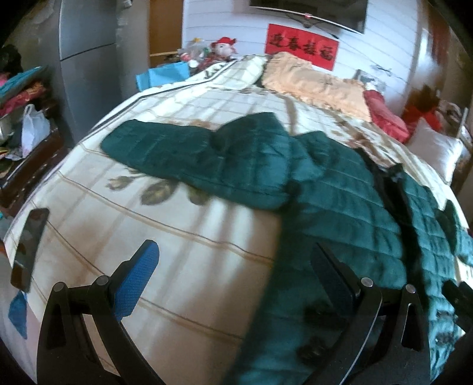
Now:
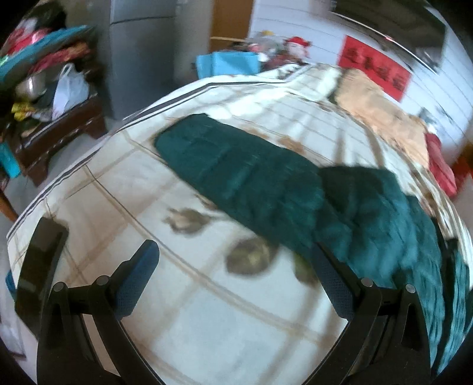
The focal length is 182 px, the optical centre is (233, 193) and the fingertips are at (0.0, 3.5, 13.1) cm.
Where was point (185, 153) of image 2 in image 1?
[118, 145]
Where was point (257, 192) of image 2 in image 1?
[158, 153]
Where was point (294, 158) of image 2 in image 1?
[192, 129]
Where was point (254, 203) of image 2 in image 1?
[155, 159]
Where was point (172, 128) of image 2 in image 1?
[111, 134]
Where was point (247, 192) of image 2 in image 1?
[152, 155]
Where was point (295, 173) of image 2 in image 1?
[189, 137]
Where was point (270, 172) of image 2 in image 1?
[169, 141]
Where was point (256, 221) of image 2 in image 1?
[156, 169]
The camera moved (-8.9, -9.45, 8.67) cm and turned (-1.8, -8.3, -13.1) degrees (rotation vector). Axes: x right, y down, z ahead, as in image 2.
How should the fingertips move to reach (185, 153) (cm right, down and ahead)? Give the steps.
Match in image 1: (118, 145)
Lens distortion: too large to triangulate
Estimated depth: about 23.7 cm
Right of the camera: about -6.5 cm
Down from the camera: about -5.5 cm
From the fingertips = (right, down, depth) - fingertips = (-6.5, -5.5, 23.7) - (0.0, 3.5, 13.1) = (-6.5, -9.0, 10.6) cm
Is that point where the fingertips would close? no
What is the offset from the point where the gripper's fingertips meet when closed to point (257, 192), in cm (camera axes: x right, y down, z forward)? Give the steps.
Match in image 1: (158, 153)
Lens distortion: too large to triangulate
Estimated depth: about 20.4 cm
Right of the camera = (x - centre x) * depth / focal length = (257 - 233) * 20.4 / 182 = 2.7 cm
Down from the camera = (y - centre y) * depth / focal length = (192 - 193) * 20.4 / 182 = -0.1 cm
From the fingertips = (right, down, depth) - fingertips = (2.7, -0.1, 20.4) - (0.0, 3.5, 13.1) = (2.7, -3.6, 7.3) cm
Is that point where the fingertips would close? no
